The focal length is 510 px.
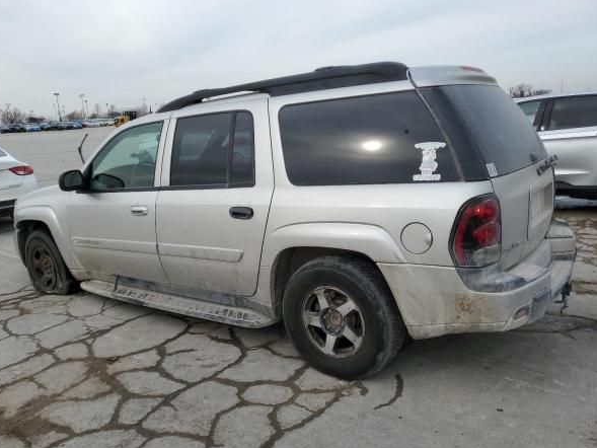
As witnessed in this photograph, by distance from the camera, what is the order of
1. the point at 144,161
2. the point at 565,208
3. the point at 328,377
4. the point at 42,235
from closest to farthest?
the point at 328,377 < the point at 144,161 < the point at 42,235 < the point at 565,208

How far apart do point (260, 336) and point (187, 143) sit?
4.93 feet

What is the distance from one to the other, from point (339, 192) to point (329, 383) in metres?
1.13

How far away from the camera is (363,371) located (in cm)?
293

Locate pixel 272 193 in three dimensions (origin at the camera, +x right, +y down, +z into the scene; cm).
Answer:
(-16, -19, 314)

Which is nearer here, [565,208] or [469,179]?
[469,179]

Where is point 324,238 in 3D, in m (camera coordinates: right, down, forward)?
(0.15, 0.08, 2.88)

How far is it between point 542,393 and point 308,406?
128cm

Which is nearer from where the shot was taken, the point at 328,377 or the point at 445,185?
the point at 445,185

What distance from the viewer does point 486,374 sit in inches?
120

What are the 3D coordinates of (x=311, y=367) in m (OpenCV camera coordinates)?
(0.08, 0.90, 3.24)

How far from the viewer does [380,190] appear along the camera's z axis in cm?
274

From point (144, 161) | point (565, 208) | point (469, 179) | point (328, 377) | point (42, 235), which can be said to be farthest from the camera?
point (565, 208)

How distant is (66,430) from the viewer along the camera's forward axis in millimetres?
2709

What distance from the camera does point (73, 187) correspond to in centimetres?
420

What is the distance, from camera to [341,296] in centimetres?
299

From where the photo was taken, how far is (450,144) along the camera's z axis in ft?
8.55

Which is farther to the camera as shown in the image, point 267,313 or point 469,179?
point 267,313

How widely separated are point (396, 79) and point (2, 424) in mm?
2889

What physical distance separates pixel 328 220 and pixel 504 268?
95 centimetres

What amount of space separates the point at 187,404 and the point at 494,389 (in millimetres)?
1725

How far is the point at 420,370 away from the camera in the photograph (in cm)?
315

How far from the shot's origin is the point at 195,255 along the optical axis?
354 centimetres
